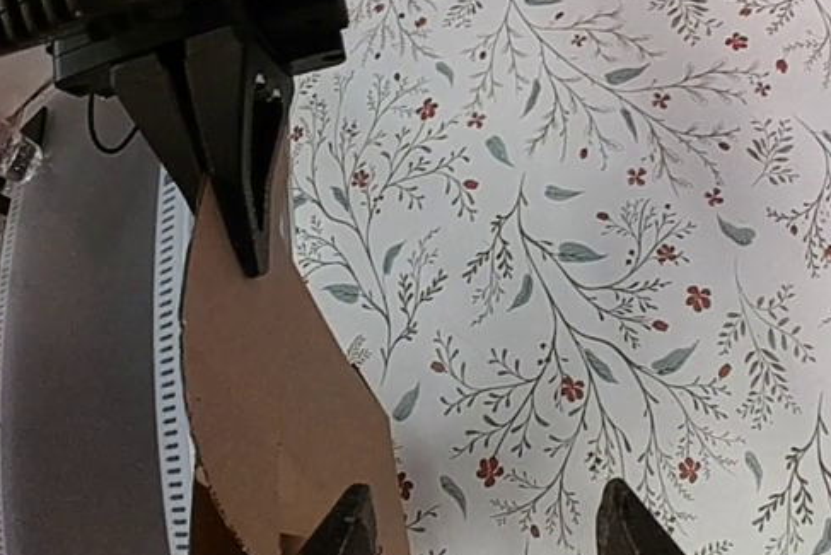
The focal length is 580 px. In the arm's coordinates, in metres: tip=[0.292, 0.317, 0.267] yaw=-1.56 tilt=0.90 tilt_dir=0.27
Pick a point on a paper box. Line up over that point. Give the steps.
Paper box: pixel (289, 424)
Going straight down, the gripper lands at: (623, 465)
Offset right in the image ~ -0.092 m
Offset up in the image ~ 0.020 m
Image right, in the arm's axes = (cos(yaw), sin(yaw)) = (cos(-1.56), sin(-1.56)) = (0.011, -1.000)
Image up, in the arm's axes = (-sin(yaw), cos(yaw)) = (1.000, 0.011)
Move = offset right * image right + offset up * image up = -0.092 * (0.011, -1.000) + 0.020 * (1.000, 0.011) = (0.019, 0.092) m
New position = tip + move = (0.292, 0.317) + (0.019, 0.092) = (0.311, 0.409) m
Distance to move = sqrt(0.019**2 + 0.092**2) = 0.094 m
Lined up to begin with (within 0.02 m)? 0.094 >= 0.02, so no
